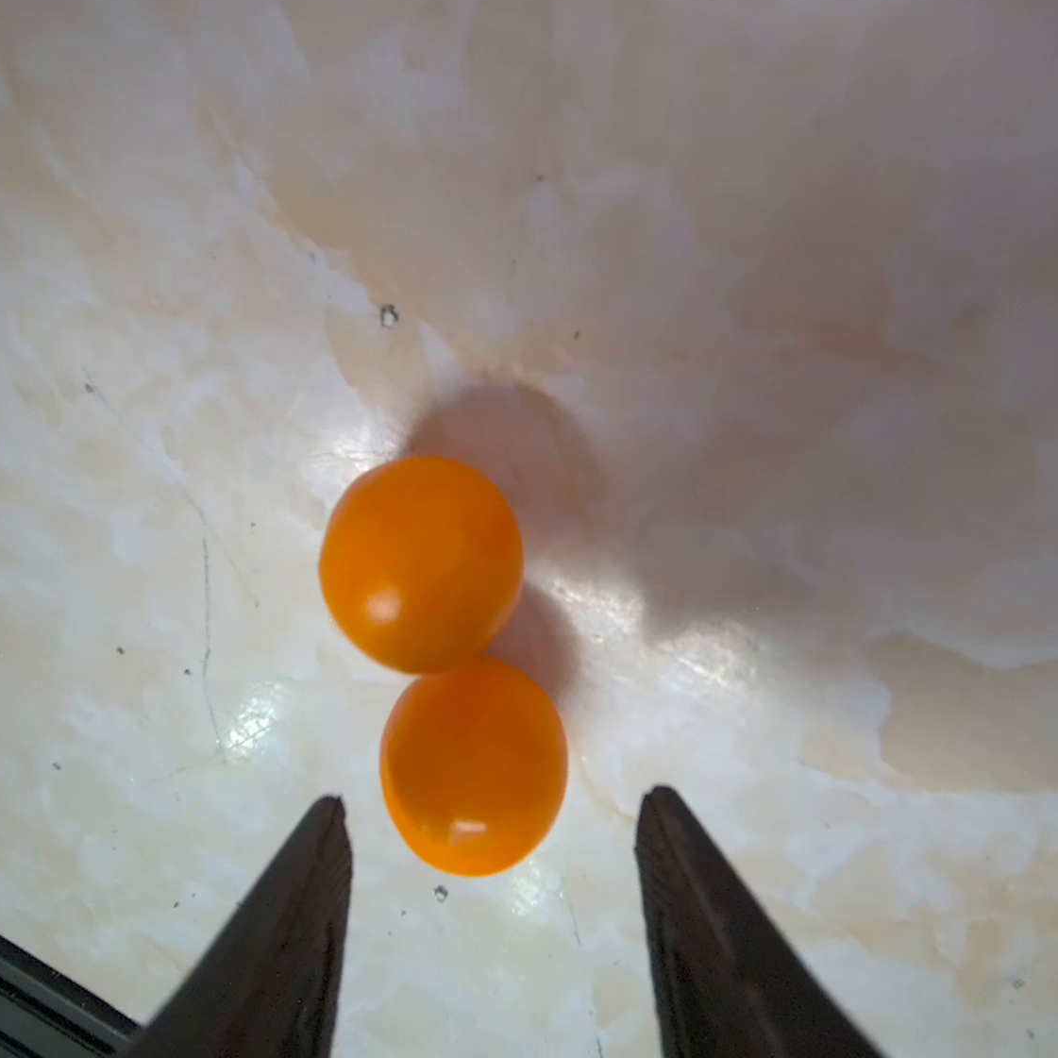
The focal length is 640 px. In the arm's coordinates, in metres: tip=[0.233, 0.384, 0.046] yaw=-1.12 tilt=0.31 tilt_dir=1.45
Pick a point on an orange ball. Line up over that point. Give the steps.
Orange ball: pixel (471, 745)
Going straight down, the gripper lands at: (498, 793)
Gap right in the image ≈ -0.005 m
Gap up in the image ≈ 0.005 m
Image right, in the arm's axes = (cos(yaw), sin(yaw)) = (cos(-1.12), sin(-1.12)) = (0.436, -0.900)
Image up, in the arm's axes = (-sin(yaw), cos(yaw)) = (0.900, 0.436)
Move = gap right * image right + gap up * image up = -0.005 * (0.436, -0.900) + 0.005 * (0.900, 0.436) = (0.002, 0.007) m
Goal = tip + move = (0.233, 0.384) + (0.002, 0.007) = (0.235, 0.391) m
Length of the move = sqrt(0.002^2 + 0.007^2) = 0.007 m
Lined up before moving (within 0.02 m)? 0.007 < 0.02, so yes
